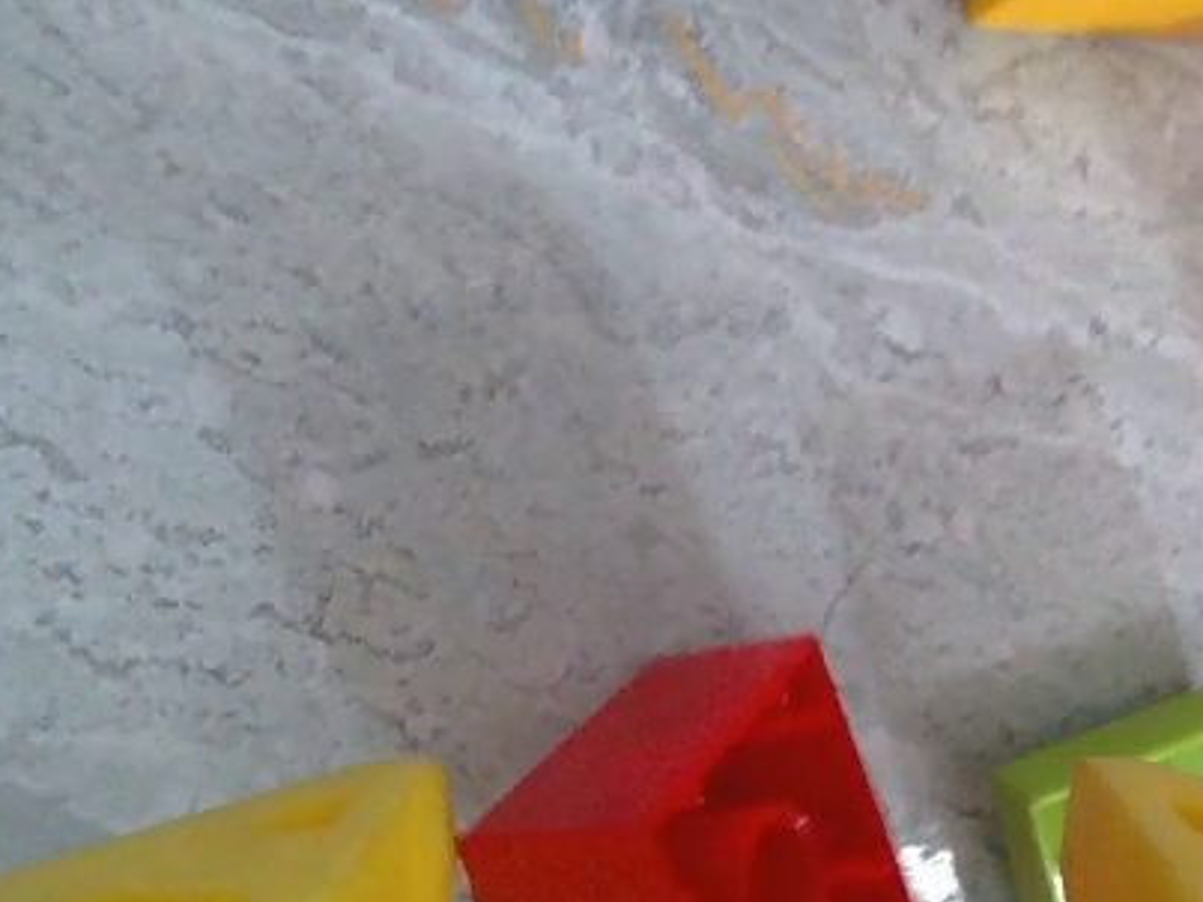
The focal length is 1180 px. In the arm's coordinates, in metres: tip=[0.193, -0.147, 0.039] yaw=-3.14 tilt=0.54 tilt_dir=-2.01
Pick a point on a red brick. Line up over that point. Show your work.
Red brick: pixel (714, 894)
Where the gripper would land: (759, 825)
Offset right in the picture ≈ -0.005 m
Offset up in the picture ≈ -0.003 m
Picture right, in the arm's axes = (cos(yaw), sin(yaw)) = (cos(-3.14), sin(-3.14)) = (-1.000, -0.002)
Picture up, in the arm's axes = (-sin(yaw), cos(yaw)) = (0.002, -1.000)
Move = offset right * picture right + offset up * picture up = -0.005 * (-1.000, -0.002) + (-0.003) * (0.002, -1.000) = (0.005, 0.003) m
Goal = tip + move = (0.193, -0.147) + (0.005, 0.003) = (0.198, -0.144) m
Distance to move = sqrt(0.005^2 + 0.003^2) = 0.006 m
Lined up already (within 0.02 m)? 0.006 < 0.02, so yes
